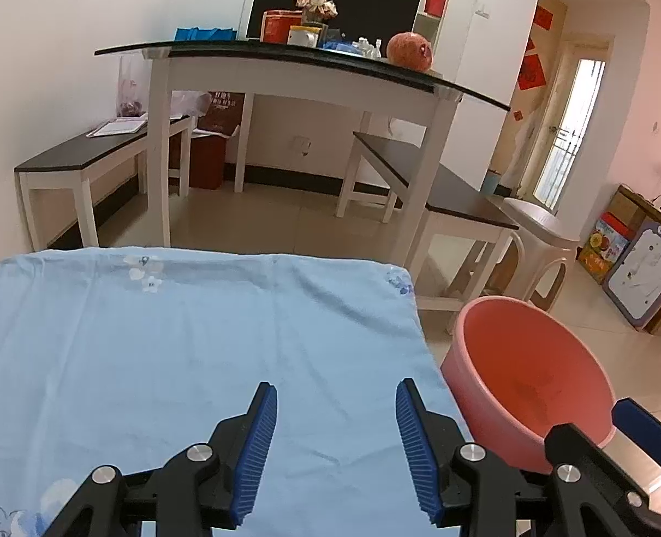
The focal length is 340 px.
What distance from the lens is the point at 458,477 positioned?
0.215 feet

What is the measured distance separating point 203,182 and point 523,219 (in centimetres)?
153.0

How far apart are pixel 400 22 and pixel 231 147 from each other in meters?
1.06

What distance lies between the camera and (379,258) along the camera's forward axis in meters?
1.46

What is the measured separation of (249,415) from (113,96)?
63.38 inches

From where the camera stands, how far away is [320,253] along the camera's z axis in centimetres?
140.3

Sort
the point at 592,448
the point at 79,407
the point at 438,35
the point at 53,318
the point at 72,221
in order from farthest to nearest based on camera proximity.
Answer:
1. the point at 438,35
2. the point at 72,221
3. the point at 53,318
4. the point at 79,407
5. the point at 592,448

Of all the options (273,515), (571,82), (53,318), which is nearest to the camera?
(273,515)

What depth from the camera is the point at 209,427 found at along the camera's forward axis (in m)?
0.21

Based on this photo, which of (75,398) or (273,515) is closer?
(273,515)

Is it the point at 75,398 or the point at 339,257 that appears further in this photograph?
the point at 339,257

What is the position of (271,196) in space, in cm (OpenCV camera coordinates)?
(-32.1, -39.5, 177.8)

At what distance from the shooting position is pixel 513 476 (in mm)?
60

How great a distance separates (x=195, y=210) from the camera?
4.977ft

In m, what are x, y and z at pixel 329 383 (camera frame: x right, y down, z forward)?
(-0.001, 0.096, 0.269)

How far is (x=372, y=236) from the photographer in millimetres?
1618

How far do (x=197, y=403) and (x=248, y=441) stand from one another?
0.17 meters

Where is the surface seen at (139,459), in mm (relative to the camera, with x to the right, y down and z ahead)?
(-134, 128, 176)

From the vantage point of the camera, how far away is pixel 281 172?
73.08 inches

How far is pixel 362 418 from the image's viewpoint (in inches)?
9.60

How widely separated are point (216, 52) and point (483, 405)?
0.71 meters

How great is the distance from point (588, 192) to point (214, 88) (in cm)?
263.6

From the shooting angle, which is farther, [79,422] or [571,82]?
[571,82]
